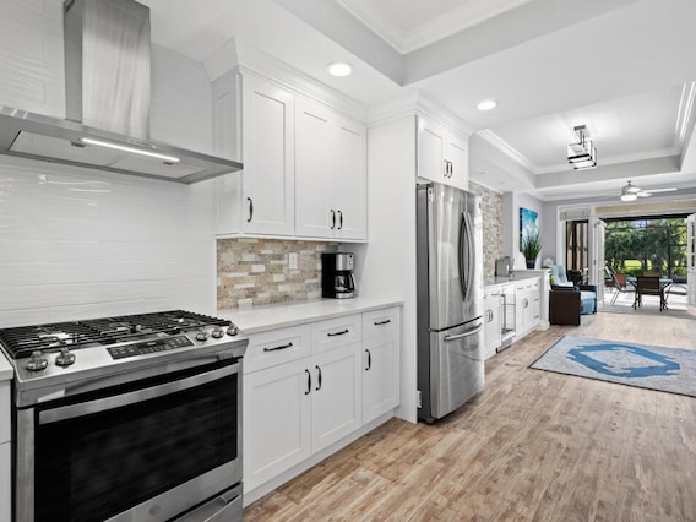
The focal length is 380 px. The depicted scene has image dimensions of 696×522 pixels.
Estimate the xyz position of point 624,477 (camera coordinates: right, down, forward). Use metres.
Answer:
(1.61, 1.26, 2.21)

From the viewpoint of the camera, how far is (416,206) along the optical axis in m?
2.93

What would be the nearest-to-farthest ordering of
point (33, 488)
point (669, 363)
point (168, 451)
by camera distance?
point (33, 488) < point (168, 451) < point (669, 363)

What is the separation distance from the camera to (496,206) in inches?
266

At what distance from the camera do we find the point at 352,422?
2.52 metres

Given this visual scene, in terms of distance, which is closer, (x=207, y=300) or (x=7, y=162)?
(x=7, y=162)

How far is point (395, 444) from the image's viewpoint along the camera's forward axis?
261cm

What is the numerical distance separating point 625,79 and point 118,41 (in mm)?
3064

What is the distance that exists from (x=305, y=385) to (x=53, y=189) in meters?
1.59

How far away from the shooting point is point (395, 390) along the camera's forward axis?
9.63ft

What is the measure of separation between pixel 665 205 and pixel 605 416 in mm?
8074

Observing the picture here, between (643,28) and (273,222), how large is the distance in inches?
90.9

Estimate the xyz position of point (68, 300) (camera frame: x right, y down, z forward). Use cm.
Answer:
(-134, 19, 185)

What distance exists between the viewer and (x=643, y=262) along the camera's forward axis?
42.1ft

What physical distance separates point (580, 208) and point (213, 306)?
8.72m

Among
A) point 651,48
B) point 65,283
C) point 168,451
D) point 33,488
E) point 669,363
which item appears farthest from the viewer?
point 669,363

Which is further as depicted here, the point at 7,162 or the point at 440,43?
the point at 440,43

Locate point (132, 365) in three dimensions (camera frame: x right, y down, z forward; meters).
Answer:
(-0.77, 0.38, 1.39)

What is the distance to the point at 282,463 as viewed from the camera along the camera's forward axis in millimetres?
2071

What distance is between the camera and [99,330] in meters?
1.62

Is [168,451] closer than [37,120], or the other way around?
[37,120]

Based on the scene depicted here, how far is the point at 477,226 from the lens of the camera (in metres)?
3.33

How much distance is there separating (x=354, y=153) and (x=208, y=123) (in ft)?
3.72
